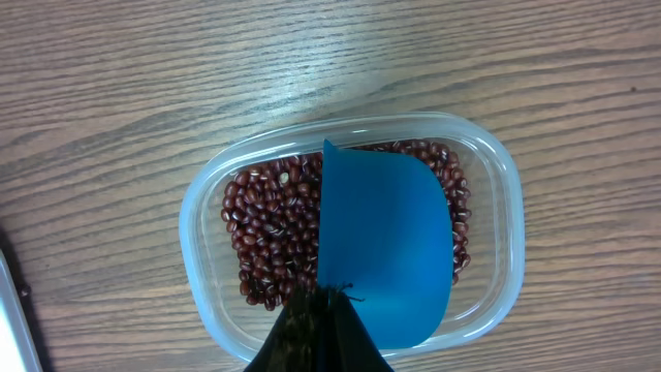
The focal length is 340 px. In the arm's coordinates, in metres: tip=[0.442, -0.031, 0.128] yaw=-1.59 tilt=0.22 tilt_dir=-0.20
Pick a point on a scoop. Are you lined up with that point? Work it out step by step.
Scoop: at (386, 226)
Spot straight below the gripper: (321, 209)
Gap right in the image: about 0.021 m
Gap up in the image: about 0.017 m, after correcting for the viewing angle (in raw pixels, the point is below the landing spot)
Image right, in the arm's axes = (cos(yaw), sin(yaw)) = (cos(-1.59), sin(-1.59)) = (-0.019, -1.000)
Image up, in the arm's axes = (-sin(yaw), cos(yaw)) = (1.000, -0.019)
Move = gap right * image right + gap up * image up = 0.021 * (-0.019, -1.000) + 0.017 * (1.000, -0.019) = (0.017, -0.021) m
New position = tip + move = (0.442, -0.031) + (0.017, -0.021) = (0.459, -0.052) m
Distance to move = sqrt(0.017^2 + (-0.021)^2) = 0.027 m
Lined up (within 0.02 m)? 0.027 >= 0.02, so no
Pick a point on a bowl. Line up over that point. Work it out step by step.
Bowl: at (446, 128)
Spot straight below the gripper: (321, 209)
Gap right in the image: about 0.054 m
Gap up in the image: about 0.048 m
Image right, in the arm's axes = (cos(yaw), sin(yaw)) = (cos(-1.59), sin(-1.59)) = (-0.019, -1.000)
Image up, in the arm's axes = (-sin(yaw), cos(yaw)) = (1.000, -0.019)
Move = gap right * image right + gap up * image up = 0.054 * (-0.019, -1.000) + 0.048 * (1.000, -0.019) = (0.047, -0.055) m
New position = tip + move = (0.442, -0.031) + (0.047, -0.055) = (0.489, -0.086) m
Distance to move = sqrt(0.047^2 + (-0.055)^2) = 0.072 m
Lined up before the move (within 0.02 m)? 0.072 >= 0.02, so no
